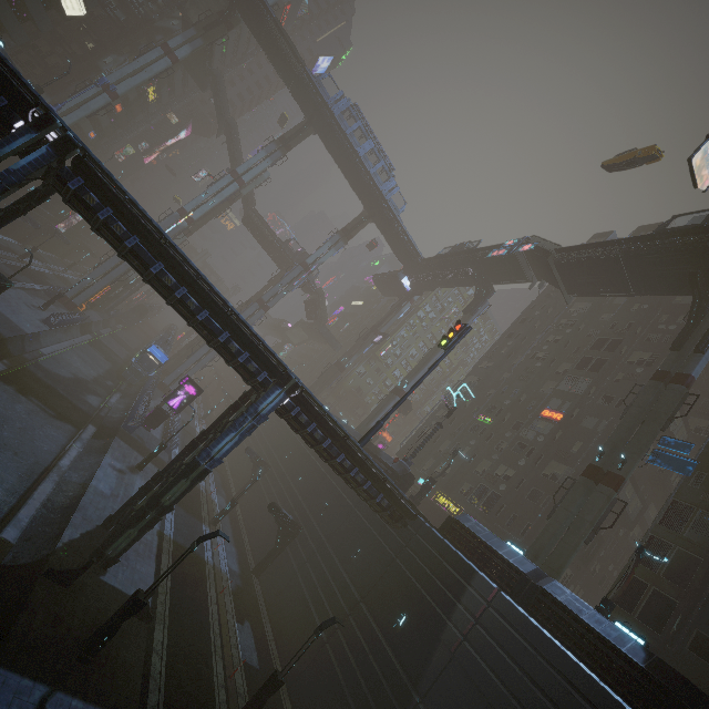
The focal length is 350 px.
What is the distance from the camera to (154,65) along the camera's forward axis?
4416 cm

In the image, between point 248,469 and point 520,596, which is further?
point 248,469

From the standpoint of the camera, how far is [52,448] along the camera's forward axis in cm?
2194

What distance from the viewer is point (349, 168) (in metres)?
52.7

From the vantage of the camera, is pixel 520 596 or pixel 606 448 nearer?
pixel 520 596

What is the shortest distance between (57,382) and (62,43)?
5230 centimetres

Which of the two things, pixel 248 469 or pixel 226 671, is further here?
pixel 248 469

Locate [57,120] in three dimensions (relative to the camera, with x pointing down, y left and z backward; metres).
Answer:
(-8.82, 11.20, -13.34)

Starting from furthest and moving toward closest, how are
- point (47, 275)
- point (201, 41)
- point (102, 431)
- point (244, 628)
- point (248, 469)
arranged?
1. point (47, 275)
2. point (201, 41)
3. point (248, 469)
4. point (102, 431)
5. point (244, 628)

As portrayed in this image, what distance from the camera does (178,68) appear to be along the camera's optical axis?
60781 millimetres

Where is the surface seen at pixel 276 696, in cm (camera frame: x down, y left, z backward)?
(1803, 412, -1870)

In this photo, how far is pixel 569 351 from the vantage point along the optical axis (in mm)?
41750

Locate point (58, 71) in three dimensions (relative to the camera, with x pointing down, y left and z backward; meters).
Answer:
(-38.62, 40.44, -48.38)

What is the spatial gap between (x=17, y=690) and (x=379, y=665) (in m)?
14.7

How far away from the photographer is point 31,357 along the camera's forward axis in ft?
89.6

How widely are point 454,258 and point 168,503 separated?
150ft

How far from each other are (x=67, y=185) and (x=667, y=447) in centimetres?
3475

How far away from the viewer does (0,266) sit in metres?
36.6

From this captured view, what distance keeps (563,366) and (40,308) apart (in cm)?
5638

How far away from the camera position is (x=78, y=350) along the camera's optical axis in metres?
39.1

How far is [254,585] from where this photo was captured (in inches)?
1042

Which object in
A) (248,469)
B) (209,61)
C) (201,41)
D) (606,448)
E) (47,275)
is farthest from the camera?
(209,61)

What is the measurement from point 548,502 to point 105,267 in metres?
55.2
